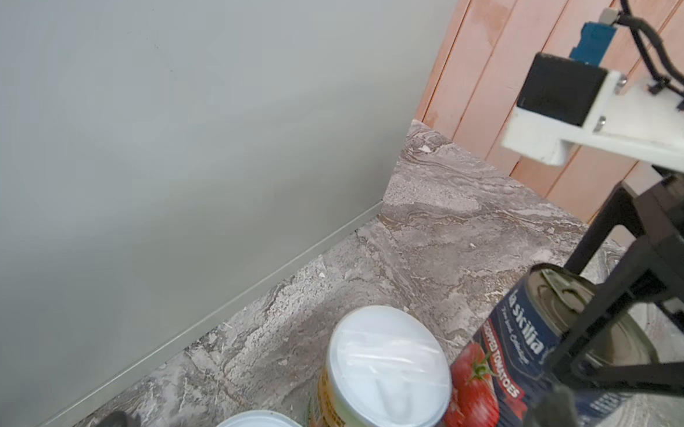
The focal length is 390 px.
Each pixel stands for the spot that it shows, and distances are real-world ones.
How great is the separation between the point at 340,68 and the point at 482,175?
40.6 cm

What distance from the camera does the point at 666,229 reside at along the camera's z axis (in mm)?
156

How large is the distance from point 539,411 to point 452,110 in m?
0.69

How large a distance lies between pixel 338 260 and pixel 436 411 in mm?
197

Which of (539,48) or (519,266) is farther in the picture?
(539,48)

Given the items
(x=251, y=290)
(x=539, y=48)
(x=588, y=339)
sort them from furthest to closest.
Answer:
(x=539, y=48)
(x=251, y=290)
(x=588, y=339)

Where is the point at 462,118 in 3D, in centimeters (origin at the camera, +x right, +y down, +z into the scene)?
(21.8, -16.3, 72.1)

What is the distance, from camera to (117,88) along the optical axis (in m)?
0.15

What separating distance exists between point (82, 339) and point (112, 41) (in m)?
0.16

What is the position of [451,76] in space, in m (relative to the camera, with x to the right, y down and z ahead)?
(0.194, -0.230, 0.706)

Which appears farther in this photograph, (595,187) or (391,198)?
(595,187)

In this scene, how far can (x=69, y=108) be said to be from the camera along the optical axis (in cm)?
14.2

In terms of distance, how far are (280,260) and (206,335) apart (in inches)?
3.29

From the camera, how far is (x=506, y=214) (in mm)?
542

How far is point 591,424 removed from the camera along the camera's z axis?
0.704 ft

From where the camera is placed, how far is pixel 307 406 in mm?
295

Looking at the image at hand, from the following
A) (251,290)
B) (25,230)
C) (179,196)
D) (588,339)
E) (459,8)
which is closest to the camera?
(25,230)

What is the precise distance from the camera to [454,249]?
46.5 cm

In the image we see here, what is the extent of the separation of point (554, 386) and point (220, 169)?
0.21 metres

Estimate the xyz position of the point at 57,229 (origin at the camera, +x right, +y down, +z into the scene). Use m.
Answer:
(-0.125, 0.006, 0.166)

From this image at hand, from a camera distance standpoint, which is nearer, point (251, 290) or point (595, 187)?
point (251, 290)

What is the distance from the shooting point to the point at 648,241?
0.16 meters

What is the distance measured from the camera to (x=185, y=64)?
0.555 ft
